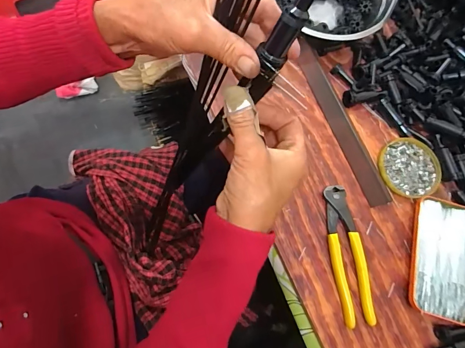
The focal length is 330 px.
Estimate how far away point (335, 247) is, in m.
0.409
